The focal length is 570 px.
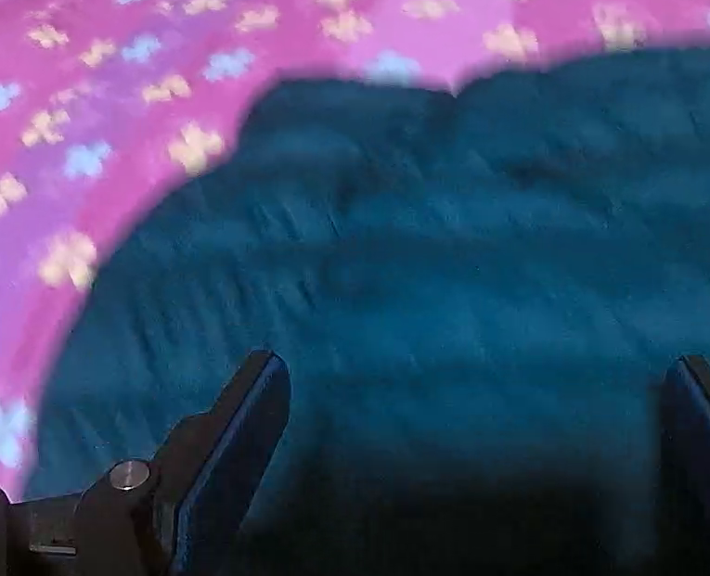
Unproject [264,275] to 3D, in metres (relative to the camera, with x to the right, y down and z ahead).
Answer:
(-0.030, -0.004, 0.186)

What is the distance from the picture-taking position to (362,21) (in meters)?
0.419

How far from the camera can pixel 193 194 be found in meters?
0.218

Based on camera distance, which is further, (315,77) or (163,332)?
(315,77)

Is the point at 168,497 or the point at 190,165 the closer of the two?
the point at 168,497

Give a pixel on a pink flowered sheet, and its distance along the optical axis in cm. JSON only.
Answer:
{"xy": [17, 134], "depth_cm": 38.5}

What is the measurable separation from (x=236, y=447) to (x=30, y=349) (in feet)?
0.721

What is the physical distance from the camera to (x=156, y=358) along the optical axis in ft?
0.550

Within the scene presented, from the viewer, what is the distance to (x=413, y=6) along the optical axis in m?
0.427

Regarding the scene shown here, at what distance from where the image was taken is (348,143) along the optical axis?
229mm

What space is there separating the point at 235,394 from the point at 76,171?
0.998ft

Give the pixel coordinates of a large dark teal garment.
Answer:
(575, 215)

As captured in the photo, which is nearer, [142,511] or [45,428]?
[142,511]

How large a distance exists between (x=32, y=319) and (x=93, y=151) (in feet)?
0.445

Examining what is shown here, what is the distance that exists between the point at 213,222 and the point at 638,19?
0.388 m

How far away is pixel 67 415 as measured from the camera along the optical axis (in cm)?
15.2

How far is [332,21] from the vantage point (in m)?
0.422

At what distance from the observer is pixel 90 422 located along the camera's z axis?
14.8 centimetres

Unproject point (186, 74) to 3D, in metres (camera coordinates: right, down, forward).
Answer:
(-0.133, -0.154, 0.398)
